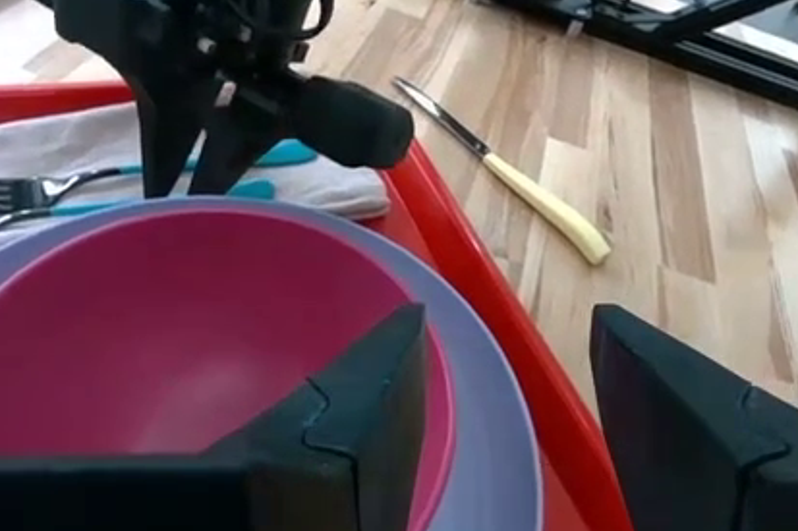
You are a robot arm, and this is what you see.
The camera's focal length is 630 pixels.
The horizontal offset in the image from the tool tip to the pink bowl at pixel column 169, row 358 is 12 centimeters to the left.
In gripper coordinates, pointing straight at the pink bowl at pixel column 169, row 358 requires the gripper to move down.
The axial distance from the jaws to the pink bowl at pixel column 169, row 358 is 11 centimeters.
